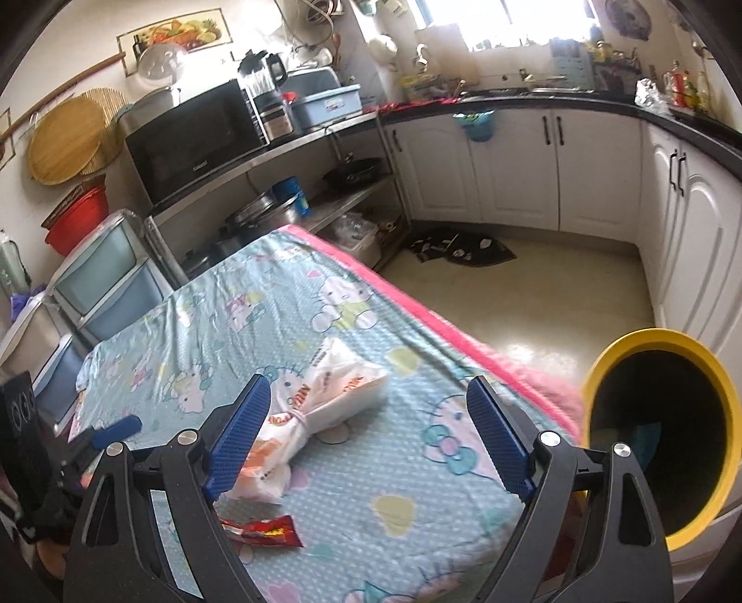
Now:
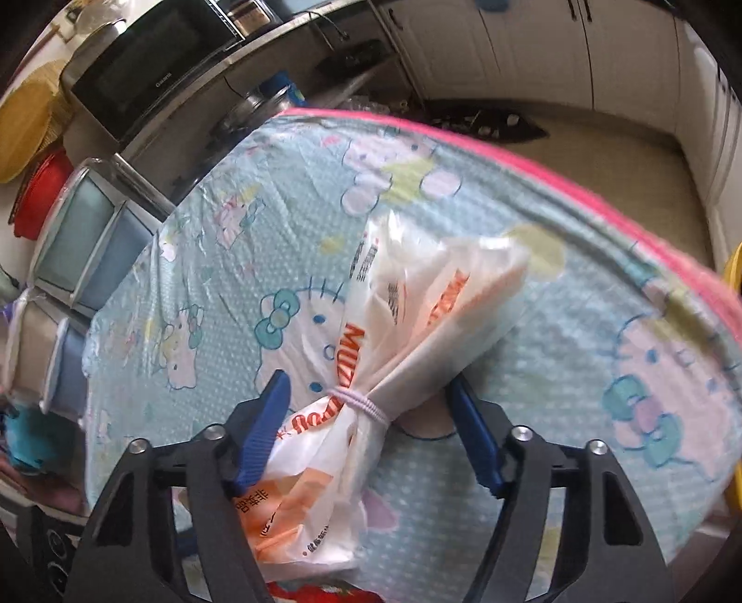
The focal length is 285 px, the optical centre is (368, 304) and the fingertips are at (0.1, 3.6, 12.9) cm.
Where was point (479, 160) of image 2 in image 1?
[392, 306]
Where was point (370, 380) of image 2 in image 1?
[308, 409]
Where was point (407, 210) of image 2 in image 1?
[345, 333]
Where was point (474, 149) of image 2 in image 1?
[392, 299]
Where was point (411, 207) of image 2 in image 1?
[347, 332]
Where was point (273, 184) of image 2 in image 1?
[272, 297]
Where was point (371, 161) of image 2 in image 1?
[334, 297]
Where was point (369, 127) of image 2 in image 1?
[339, 270]
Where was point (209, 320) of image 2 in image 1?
[218, 375]
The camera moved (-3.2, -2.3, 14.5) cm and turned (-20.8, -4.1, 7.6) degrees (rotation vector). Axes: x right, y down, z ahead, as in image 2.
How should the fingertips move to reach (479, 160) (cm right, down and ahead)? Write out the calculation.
Match in image 1: (392, 306)
Lens distortion: too large to triangulate
Depth by eye ≈ 16.7 cm
Right of the camera ≈ 7.6 cm
Down from the camera ≈ -9.9 cm
From the fingertips = (right, down, depth) − fingertips = (7.6, -9.9, 16.7) − (0.1, 3.6, 12.9) = (7.5, -13.5, 3.8) cm
If I closed now, would that point be between the fingertips? no
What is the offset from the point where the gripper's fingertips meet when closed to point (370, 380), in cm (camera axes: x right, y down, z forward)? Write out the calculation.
Match in image 1: (308, 409)
Lens distortion: too large to triangulate
Depth by eye ≈ 9.7 cm
Right of the camera = (x − centre x) × depth ÷ focal length = (370 − 368) × 9.7 ÷ 285 = 0.1 cm
Down from the camera = (y − centre y) × depth ÷ focal length = (380 − 304) × 9.7 ÷ 285 = 2.6 cm
From the fingertips = (right, down, depth) − fingertips = (0.1, 2.6, 9.7) − (0.1, 3.6, 12.9) = (0.0, -1.0, -3.2) cm
If I closed now, would that point be between the fingertips? maybe
